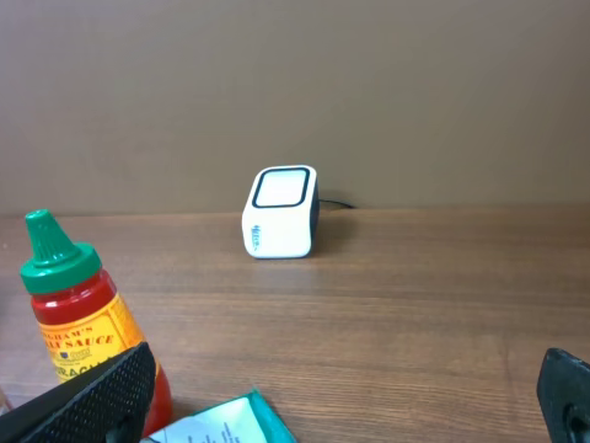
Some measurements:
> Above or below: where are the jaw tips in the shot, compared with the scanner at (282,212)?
In the shot, the jaw tips are below the scanner at (282,212).
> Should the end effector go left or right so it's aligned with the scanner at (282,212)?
It's left for the scanner at (282,212).
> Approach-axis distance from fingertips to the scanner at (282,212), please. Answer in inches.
15.5 inches forward.
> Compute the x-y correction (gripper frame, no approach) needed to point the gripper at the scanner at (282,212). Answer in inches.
Move the gripper 3.3 inches left and 5.1 inches down.
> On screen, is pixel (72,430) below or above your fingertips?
Pixel (72,430) appears below the fingertips in the photo.
